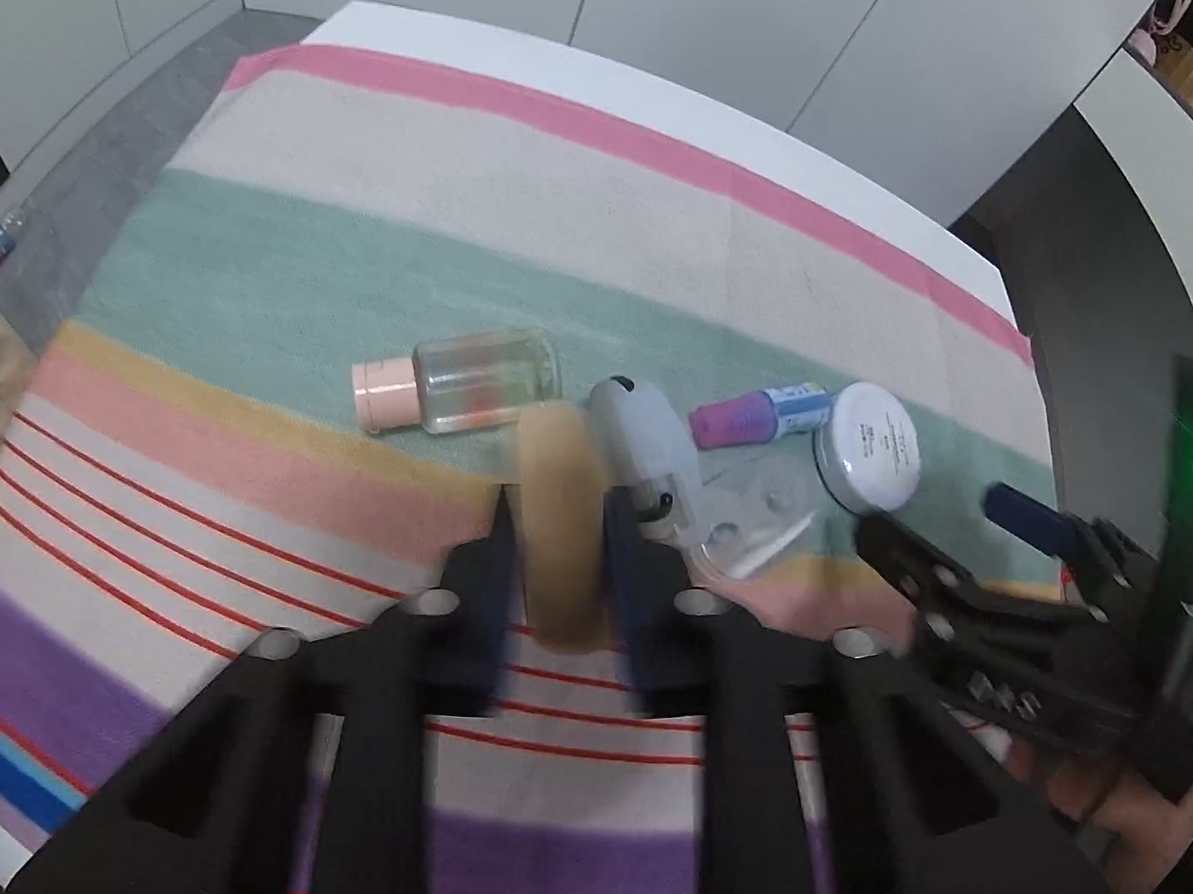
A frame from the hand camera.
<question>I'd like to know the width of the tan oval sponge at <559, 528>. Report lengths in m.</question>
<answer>0.018 m or so.</answer>
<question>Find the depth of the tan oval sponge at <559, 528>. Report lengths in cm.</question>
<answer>Depth: 10.3 cm.</answer>
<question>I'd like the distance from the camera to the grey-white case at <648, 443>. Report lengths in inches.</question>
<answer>Roughly 5.5 in from the viewpoint.</answer>
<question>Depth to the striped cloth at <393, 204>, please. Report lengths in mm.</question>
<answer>Estimated at 195 mm.</answer>
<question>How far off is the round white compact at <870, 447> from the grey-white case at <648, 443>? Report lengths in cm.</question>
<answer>About 10.8 cm apart.</answer>
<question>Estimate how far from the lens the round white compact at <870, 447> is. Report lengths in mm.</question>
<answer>181 mm, roughly.</answer>
